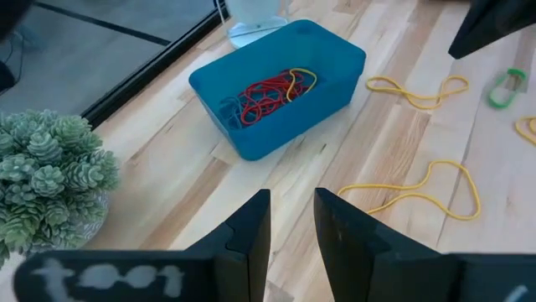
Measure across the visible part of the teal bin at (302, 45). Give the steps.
Actual span ≈ 13.5 cm
Edge pixels: (260, 39), (311, 126)
Apparent span = √((311 − 260)² + (126 − 39)²) = 101 px
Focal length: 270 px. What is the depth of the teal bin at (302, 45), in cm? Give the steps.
Depth = focal length × actual span ÷ apparent span = 270 × 13.5 ÷ 101 = 36.1 cm
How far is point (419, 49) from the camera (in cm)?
40.5
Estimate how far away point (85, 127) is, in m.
0.25
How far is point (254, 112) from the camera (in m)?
0.36
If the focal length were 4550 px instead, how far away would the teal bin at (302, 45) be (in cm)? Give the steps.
Depth = focal length × actual span ÷ apparent span = 4550 × 13.5 ÷ 101 = 608.2 cm
